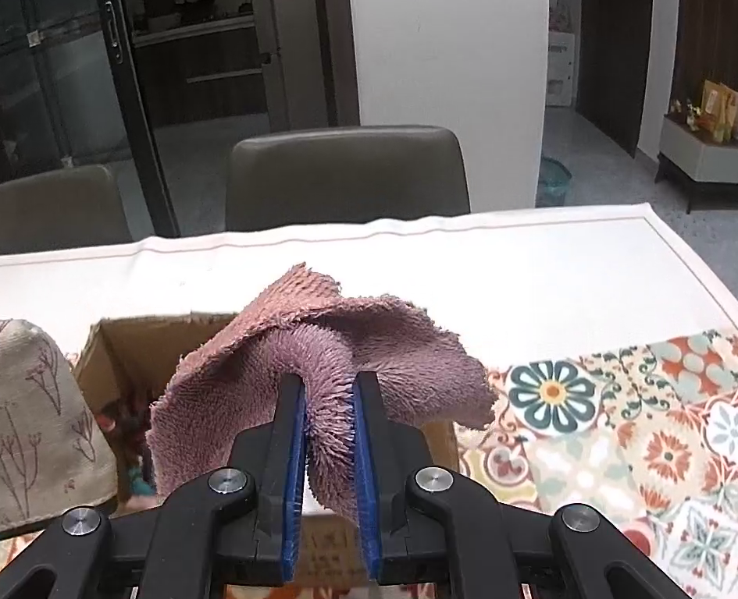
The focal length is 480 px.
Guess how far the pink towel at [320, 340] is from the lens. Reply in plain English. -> The pink towel at [320, 340] sits about 12.4 centimetres away.
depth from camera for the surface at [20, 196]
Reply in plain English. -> Around 67.5 centimetres.
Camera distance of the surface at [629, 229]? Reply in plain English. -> 65.9 centimetres or so.
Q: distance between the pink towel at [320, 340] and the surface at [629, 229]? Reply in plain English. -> Around 68.6 centimetres, point to point.
